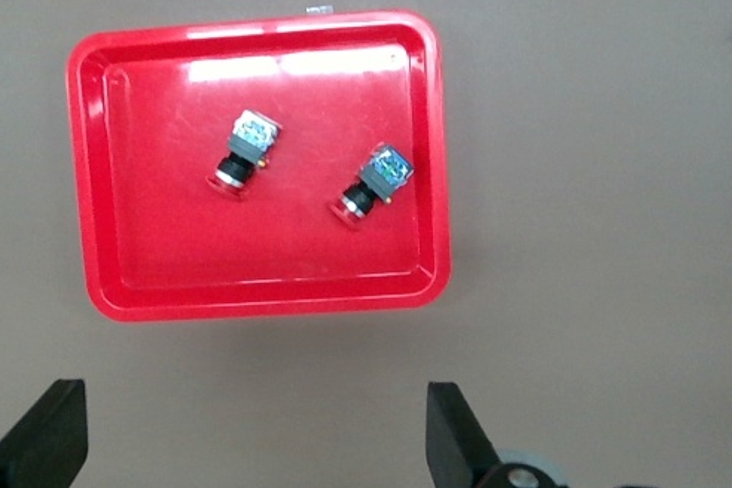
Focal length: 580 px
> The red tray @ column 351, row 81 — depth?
around 531 mm
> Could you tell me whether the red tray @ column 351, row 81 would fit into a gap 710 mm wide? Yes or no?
yes
